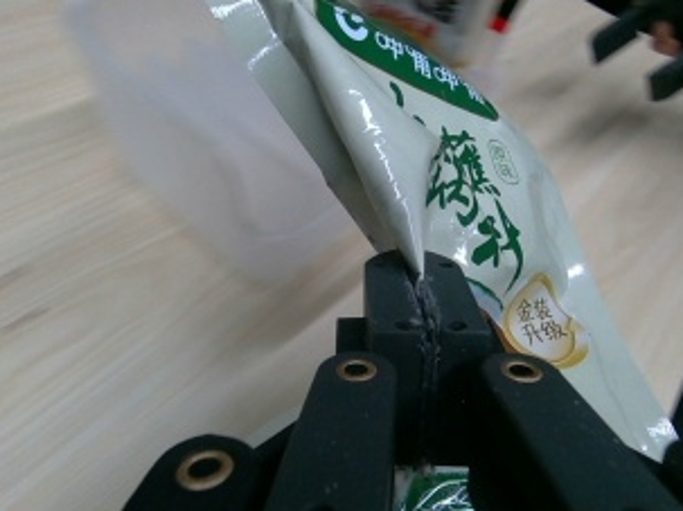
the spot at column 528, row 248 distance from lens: 15.0 centimeters.
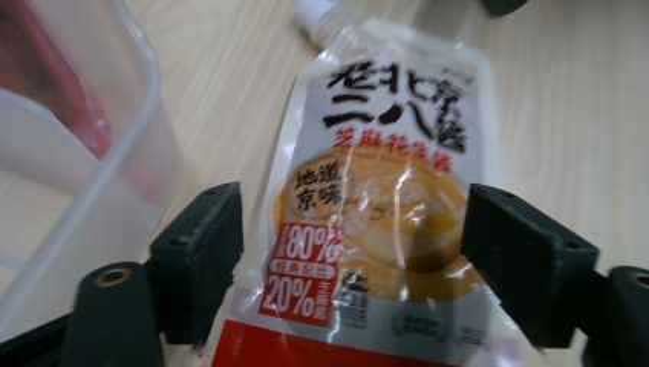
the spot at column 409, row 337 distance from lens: 9.5 centimeters.
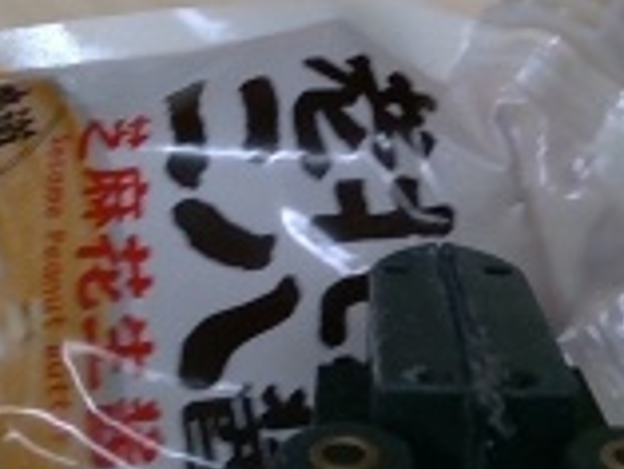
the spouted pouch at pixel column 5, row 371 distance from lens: 8.8 centimeters.
